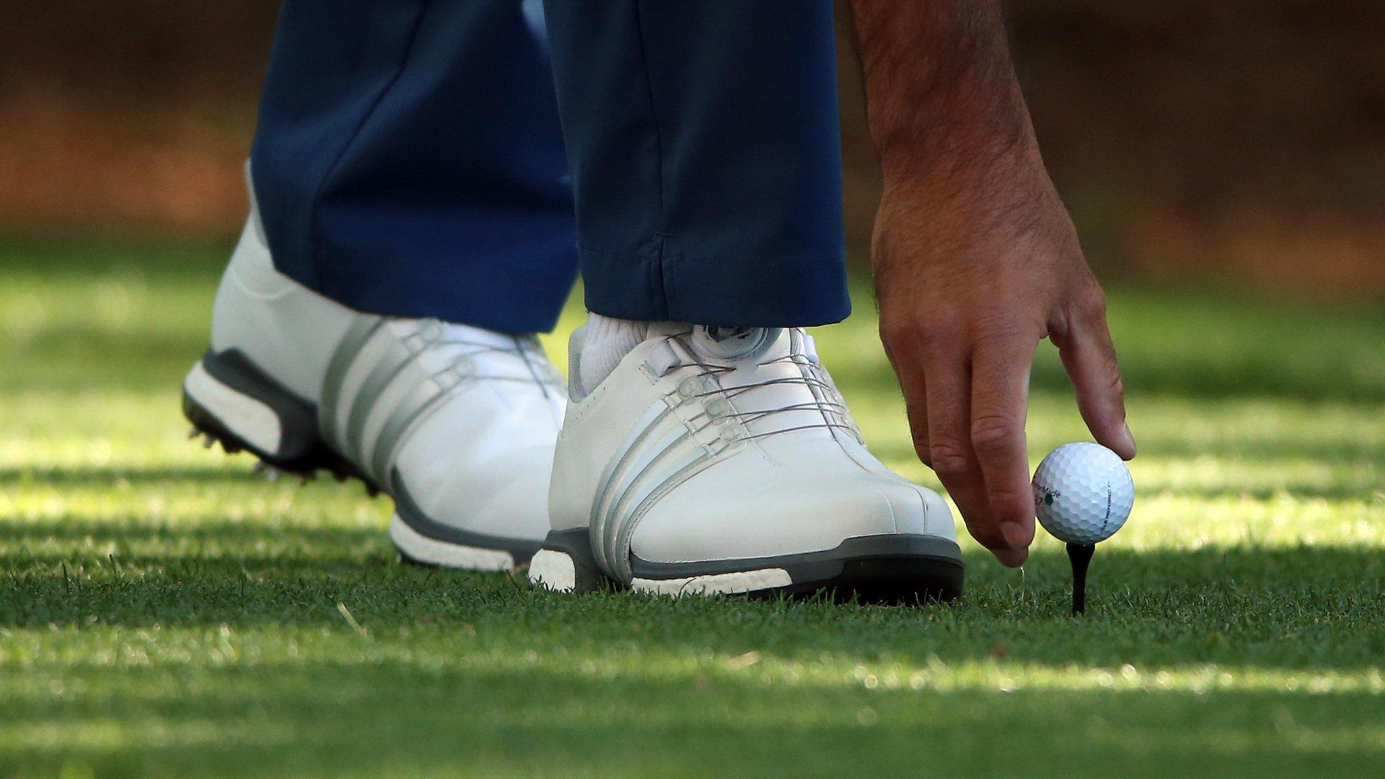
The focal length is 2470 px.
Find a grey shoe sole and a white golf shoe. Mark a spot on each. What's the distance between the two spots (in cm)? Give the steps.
Grey shoe sole: pixel (774, 574), depth ≈ 104.7 cm
White golf shoe: pixel (733, 479), depth ≈ 107.9 cm
Gap in the image plane ≈ 4.3 cm
Depth gap = 107.9 − 104.7 = 3.2 cm
Total distance = √(gap in the image plane² + depth gap²) = √(4.3² + 3.2²) = 5.4 cm
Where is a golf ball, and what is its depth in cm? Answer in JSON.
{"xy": [1082, 492], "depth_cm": 105.0}
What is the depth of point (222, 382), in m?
1.40
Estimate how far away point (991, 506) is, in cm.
102.0
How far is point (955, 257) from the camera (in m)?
1.01
